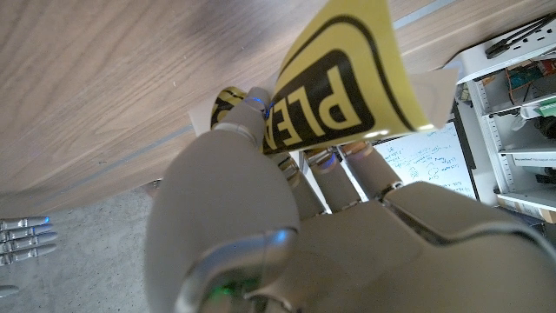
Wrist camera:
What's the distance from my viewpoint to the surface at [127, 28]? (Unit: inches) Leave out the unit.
5
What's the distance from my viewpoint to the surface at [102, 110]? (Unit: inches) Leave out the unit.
8
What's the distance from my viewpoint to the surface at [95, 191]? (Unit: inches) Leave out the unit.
24
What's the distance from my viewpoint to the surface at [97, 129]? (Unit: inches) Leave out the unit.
10
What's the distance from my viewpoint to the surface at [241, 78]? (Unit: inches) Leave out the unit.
9
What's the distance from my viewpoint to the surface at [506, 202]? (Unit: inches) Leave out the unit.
63
